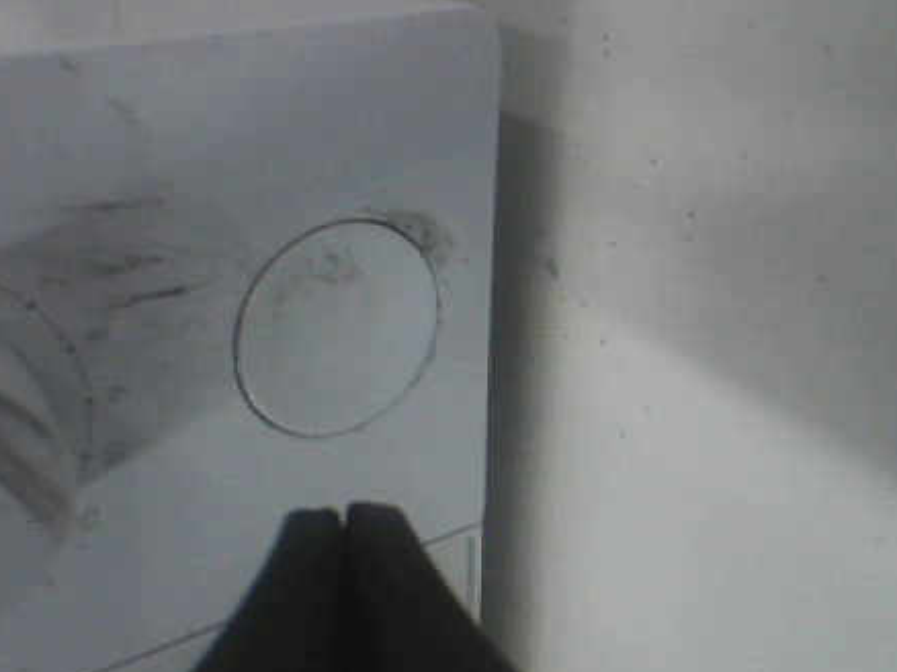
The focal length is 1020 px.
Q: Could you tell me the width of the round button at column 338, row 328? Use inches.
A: 1.4
